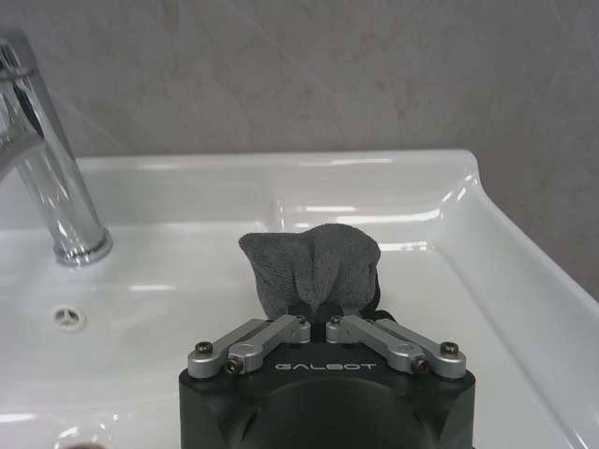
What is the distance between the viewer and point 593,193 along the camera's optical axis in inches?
18.24

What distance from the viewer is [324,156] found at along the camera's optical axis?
37.9 centimetres

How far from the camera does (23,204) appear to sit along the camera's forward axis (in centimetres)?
35.6

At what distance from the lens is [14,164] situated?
25.4 cm

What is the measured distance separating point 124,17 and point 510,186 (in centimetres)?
44.9

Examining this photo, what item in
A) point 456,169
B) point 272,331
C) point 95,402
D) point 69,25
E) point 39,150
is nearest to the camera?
point 272,331

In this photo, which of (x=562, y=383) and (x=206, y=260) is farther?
(x=206, y=260)

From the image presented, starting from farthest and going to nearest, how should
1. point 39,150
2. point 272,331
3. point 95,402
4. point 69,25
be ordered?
point 95,402
point 69,25
point 39,150
point 272,331

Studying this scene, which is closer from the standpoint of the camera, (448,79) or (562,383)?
(562,383)

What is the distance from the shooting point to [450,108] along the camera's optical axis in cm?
38.0

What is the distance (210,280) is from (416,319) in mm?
178

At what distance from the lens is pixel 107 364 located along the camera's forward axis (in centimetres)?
33.2

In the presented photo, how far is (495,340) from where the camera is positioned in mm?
266

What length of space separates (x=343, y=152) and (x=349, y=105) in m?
0.049

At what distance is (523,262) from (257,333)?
0.248m

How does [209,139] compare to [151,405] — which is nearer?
[151,405]

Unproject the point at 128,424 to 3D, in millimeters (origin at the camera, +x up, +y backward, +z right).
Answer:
(-176, -325, -147)

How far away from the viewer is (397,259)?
1.133ft

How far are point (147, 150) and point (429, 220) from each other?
296 mm

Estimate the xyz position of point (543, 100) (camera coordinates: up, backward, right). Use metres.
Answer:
(0.136, -0.387, 0.267)

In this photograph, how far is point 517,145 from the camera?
1.359 feet

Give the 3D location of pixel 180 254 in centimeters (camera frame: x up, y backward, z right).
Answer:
(-2.6, -35.3, -10.9)

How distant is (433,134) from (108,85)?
12.94 inches
